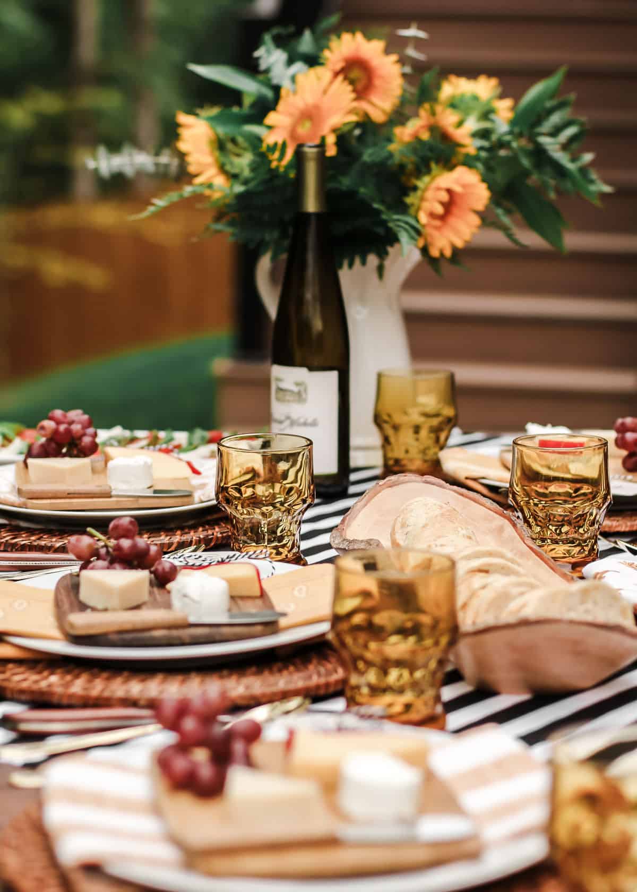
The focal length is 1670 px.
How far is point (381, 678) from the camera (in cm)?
106.5
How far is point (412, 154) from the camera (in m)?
1.675
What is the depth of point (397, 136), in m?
1.679
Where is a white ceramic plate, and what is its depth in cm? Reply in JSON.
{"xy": [187, 648], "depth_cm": 110.1}
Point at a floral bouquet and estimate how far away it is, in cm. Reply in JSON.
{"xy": [382, 149], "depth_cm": 168.3}
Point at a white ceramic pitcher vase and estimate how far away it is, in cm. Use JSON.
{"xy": [364, 336], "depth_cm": 178.8}
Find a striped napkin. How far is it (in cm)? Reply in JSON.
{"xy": [136, 830], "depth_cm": 89.9}
